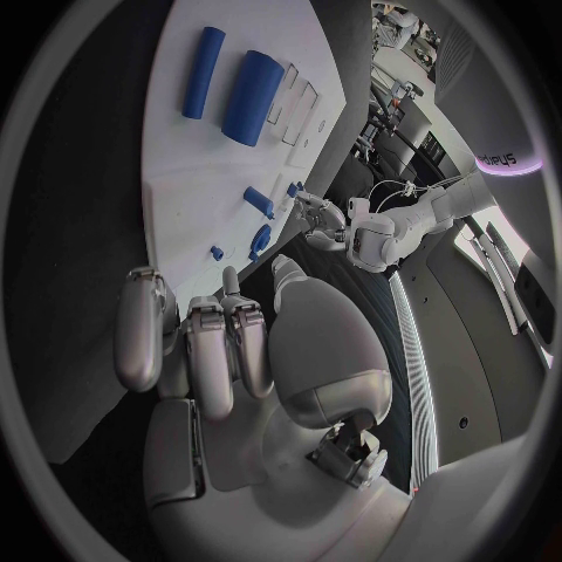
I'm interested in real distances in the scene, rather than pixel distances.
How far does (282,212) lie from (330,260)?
4.201ft

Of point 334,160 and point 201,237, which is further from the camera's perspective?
point 334,160

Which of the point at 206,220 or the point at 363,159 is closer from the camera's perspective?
the point at 206,220

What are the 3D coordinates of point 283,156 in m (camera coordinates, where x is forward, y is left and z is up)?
(0.224, -0.012, 0.160)

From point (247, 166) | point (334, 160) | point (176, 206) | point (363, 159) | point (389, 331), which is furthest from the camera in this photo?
point (389, 331)

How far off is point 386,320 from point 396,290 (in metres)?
0.866

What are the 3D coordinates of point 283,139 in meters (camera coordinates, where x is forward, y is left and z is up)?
(0.164, -0.009, 0.138)

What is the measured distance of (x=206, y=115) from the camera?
0.091 meters

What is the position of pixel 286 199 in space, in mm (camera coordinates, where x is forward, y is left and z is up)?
(348, -23, 150)

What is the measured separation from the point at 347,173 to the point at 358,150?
43.8cm

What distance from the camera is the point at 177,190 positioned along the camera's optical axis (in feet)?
0.338

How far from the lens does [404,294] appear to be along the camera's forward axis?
2017 millimetres

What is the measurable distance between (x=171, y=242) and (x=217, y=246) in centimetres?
7.9

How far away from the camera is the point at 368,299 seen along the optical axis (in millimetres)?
1656

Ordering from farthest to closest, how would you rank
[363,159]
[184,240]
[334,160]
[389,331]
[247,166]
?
[389,331]
[363,159]
[334,160]
[247,166]
[184,240]

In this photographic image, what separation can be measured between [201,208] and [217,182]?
0.084 feet

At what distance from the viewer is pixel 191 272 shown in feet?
0.587

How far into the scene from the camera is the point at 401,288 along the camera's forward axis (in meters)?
2.167

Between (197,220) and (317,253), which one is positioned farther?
(317,253)

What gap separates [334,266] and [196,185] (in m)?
1.556

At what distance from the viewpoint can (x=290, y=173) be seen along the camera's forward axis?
280mm

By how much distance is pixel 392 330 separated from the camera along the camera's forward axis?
5.542ft

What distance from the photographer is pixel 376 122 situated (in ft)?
1.952
